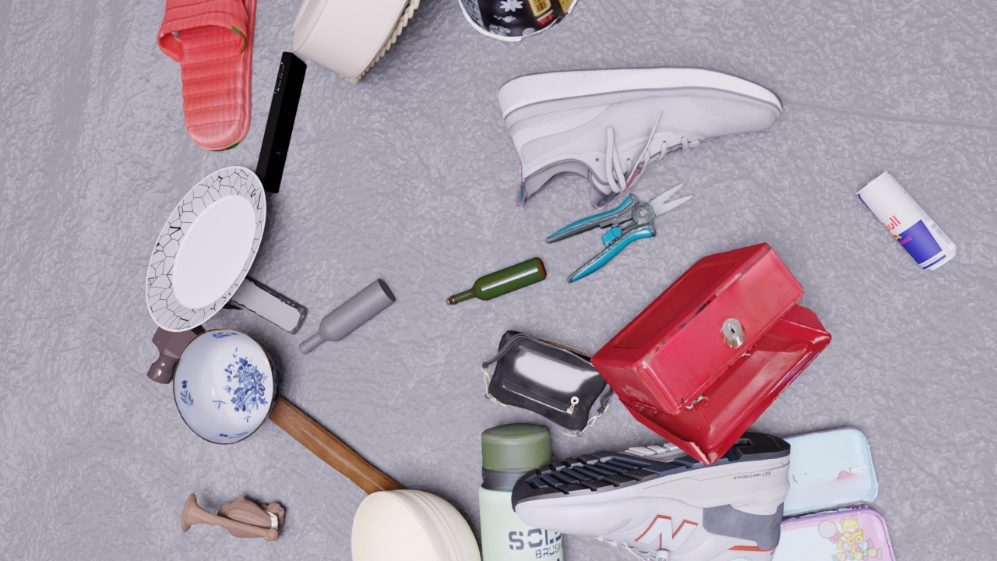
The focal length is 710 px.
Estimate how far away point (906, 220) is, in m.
0.629
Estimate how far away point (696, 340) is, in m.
0.551
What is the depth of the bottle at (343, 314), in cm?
74.8
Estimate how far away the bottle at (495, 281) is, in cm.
72.1
